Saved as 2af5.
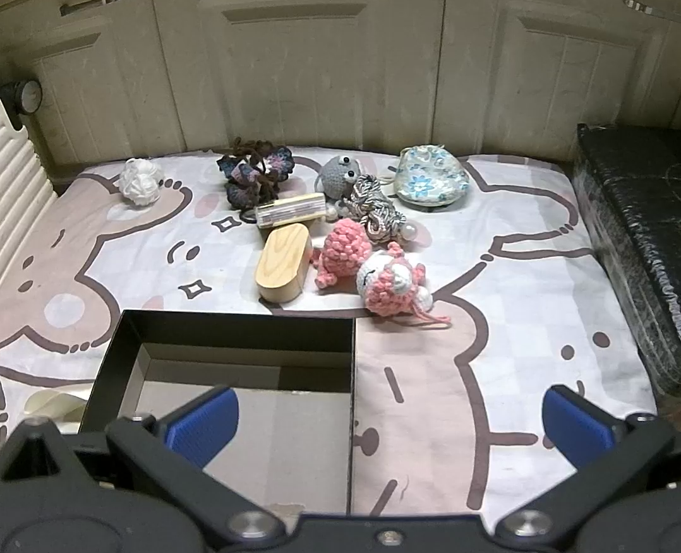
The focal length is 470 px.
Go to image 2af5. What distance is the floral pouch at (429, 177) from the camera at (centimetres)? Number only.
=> 52.8
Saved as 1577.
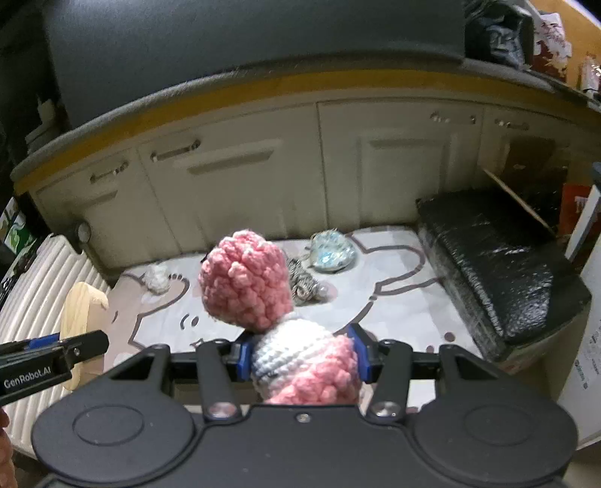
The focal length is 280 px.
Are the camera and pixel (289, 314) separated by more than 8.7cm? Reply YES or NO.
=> YES
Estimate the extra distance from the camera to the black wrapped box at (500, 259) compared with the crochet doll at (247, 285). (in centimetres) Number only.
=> 27.4
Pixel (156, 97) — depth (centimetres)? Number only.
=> 33.9
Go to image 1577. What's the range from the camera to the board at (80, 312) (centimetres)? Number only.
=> 16.3
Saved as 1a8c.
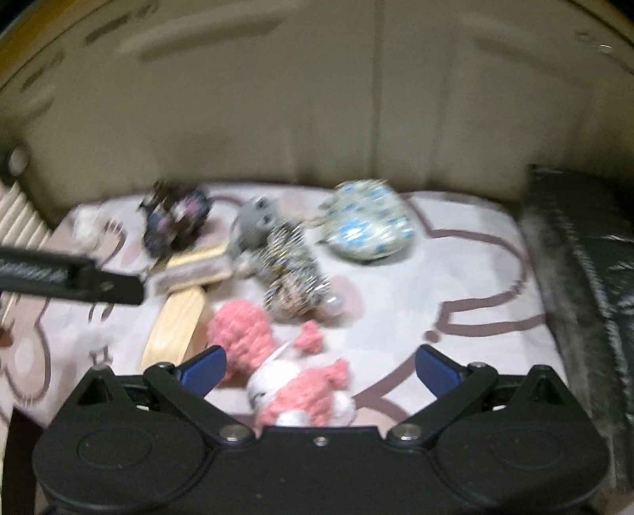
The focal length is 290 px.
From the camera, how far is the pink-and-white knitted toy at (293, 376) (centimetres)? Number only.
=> 16.6
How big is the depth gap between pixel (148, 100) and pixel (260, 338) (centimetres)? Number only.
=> 6.7
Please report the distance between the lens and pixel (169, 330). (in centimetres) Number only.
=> 21.1
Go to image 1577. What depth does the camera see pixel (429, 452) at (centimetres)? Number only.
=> 4.0
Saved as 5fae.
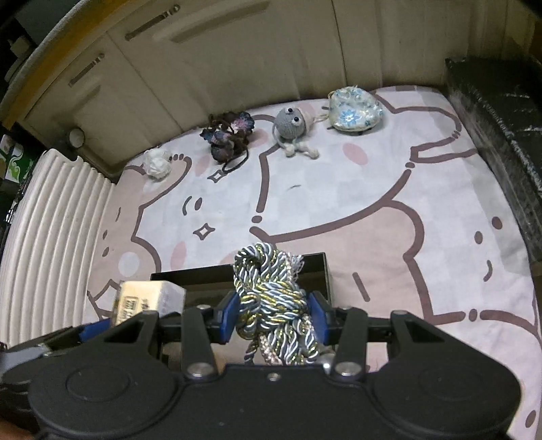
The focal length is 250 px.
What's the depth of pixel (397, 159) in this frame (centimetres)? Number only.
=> 31.0
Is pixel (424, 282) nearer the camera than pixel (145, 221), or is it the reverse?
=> pixel (424, 282)
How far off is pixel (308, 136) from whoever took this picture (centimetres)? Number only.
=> 37.2
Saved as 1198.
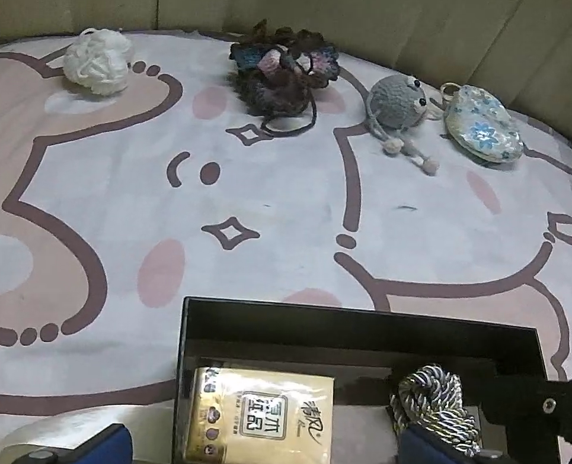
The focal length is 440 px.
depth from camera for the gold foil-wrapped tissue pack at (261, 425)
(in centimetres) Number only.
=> 19.2
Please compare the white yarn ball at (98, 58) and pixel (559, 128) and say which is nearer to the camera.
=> white yarn ball at (98, 58)
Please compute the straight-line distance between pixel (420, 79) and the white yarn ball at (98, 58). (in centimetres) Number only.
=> 33.3
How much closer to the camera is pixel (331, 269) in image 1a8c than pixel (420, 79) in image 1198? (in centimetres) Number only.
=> 19.4
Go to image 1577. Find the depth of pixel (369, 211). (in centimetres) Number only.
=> 57.6
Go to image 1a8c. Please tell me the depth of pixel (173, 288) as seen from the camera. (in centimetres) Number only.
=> 23.2
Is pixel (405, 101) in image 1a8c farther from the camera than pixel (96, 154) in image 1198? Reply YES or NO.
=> NO
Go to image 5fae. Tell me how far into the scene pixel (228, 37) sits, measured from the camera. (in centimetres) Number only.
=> 29.8
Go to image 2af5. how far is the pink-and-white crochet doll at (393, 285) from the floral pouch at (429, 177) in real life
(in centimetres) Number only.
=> 19.1
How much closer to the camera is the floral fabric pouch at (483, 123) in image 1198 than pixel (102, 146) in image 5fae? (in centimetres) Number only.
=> 7.0
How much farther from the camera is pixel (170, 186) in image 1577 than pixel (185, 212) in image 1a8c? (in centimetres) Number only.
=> 21.7
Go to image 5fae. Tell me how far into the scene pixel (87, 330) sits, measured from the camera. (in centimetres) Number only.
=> 15.9
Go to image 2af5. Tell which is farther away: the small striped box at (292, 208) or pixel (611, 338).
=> small striped box at (292, 208)
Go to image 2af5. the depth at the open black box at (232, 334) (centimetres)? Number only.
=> 37.1
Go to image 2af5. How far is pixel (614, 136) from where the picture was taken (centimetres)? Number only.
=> 49.6
